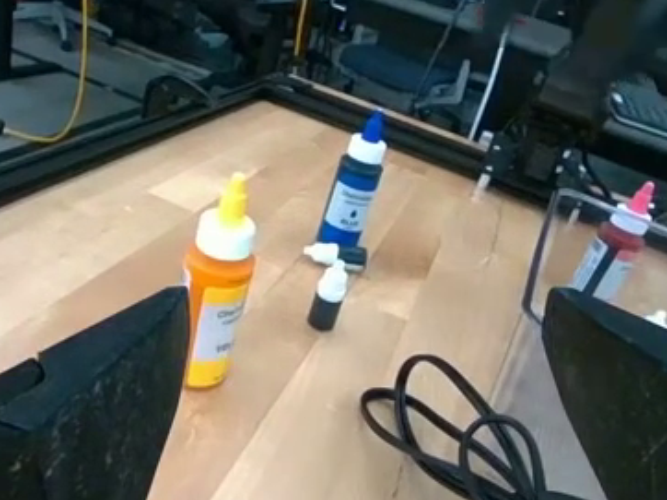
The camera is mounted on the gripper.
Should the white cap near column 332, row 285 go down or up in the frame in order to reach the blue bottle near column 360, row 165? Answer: Up.
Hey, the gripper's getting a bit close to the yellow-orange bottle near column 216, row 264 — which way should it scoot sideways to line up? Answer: Left.
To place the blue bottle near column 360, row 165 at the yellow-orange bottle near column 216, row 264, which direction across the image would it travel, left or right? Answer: Left.
